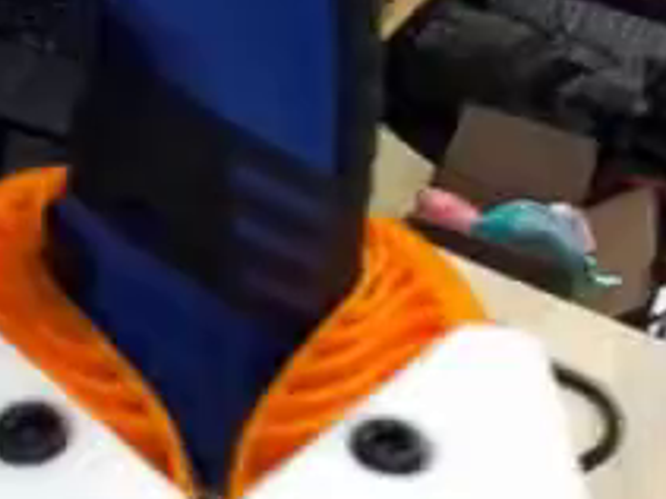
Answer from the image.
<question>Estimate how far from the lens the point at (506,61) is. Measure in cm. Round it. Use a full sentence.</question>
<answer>The estimated depth of the point at (506,61) from the camera is 238 cm.</answer>
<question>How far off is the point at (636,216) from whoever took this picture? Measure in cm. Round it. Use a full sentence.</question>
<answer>The distance from the camera to the point at (636,216) is 115 cm.</answer>
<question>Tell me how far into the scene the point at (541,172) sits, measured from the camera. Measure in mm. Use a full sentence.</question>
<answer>The z-distance from the camera to the point at (541,172) is 1236 mm.</answer>
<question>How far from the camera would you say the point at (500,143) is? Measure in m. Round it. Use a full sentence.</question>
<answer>The point at (500,143) is at a depth of 1.24 m.</answer>
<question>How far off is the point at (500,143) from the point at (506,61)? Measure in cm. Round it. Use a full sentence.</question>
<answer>The direct distance between the point at (506,61) and the point at (500,143) works out to 119 cm.</answer>
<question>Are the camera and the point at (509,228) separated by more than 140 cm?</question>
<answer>no</answer>
